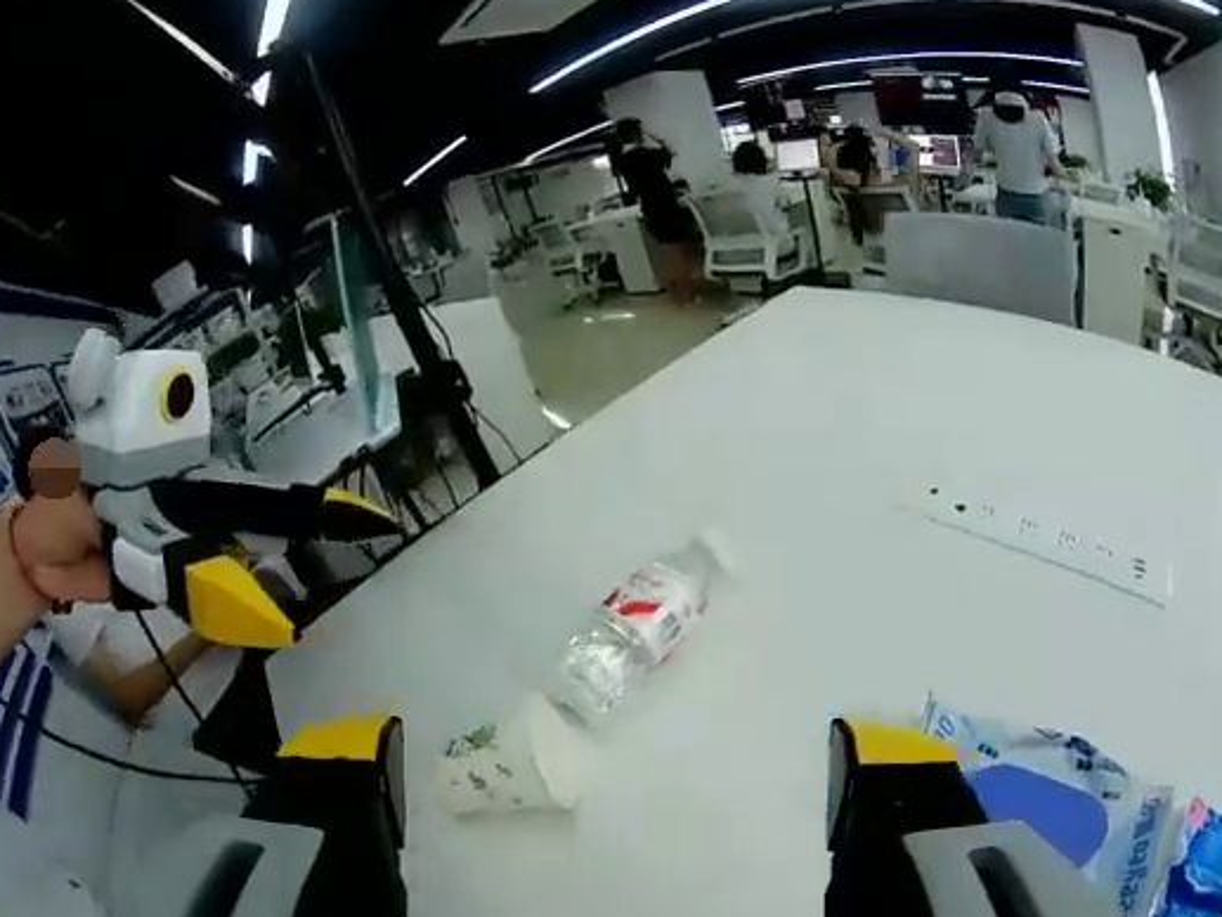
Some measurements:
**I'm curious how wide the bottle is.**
Something like 59mm.

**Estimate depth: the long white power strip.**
Somewhere near 332mm.

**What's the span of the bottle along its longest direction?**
It comes to about 174mm.

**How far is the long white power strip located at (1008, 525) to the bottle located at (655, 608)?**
They're about 322mm apart.

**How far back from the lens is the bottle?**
Looks like 336mm.

